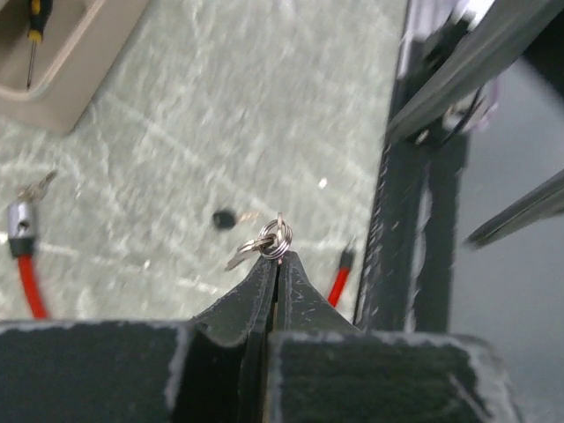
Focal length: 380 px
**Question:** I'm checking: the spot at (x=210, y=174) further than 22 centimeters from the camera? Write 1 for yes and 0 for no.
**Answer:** 1

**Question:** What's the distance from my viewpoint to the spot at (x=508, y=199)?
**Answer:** Approx. 53.9 centimeters.

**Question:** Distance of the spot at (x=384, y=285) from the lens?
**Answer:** Approx. 47.9 centimeters.

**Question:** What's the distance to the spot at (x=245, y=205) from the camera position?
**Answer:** Approx. 49.2 centimeters.

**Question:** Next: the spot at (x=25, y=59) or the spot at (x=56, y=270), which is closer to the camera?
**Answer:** The spot at (x=56, y=270).

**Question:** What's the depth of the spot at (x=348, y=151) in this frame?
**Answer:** Approx. 53.5 centimeters.

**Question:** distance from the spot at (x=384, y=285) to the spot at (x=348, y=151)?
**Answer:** Approx. 19.1 centimeters.

